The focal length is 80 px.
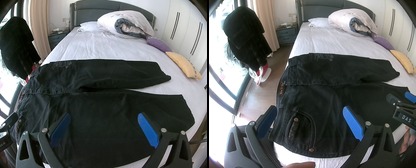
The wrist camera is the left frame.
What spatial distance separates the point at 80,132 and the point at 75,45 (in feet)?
1.951

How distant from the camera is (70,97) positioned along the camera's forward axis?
0.244m

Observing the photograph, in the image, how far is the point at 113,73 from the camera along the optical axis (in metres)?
0.343

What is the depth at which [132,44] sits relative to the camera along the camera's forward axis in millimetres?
687

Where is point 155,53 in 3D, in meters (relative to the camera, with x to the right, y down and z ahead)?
(0.509, -0.316, 0.649)

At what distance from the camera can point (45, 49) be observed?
1.372 m

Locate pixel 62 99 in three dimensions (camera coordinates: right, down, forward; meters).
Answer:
(-0.134, 0.048, 0.238)

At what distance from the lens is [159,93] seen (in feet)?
0.978

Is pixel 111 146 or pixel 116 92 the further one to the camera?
pixel 116 92

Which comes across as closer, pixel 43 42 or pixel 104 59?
pixel 104 59

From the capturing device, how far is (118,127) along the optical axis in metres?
0.199

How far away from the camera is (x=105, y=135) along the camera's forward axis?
0.180 metres

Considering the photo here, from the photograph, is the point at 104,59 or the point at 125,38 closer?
the point at 104,59

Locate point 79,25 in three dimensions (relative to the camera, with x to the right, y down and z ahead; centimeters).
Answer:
(-54.7, -136.6, 146.2)

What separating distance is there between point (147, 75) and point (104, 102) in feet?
0.892

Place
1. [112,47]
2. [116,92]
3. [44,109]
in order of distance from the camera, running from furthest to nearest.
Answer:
[112,47]
[116,92]
[44,109]

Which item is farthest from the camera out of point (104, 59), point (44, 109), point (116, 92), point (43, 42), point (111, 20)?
point (43, 42)

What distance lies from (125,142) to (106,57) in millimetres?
408

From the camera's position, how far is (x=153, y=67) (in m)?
0.437

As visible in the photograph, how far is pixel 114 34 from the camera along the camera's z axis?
887mm

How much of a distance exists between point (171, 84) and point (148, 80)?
17.8cm

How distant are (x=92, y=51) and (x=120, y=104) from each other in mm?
373

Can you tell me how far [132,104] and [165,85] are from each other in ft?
0.832
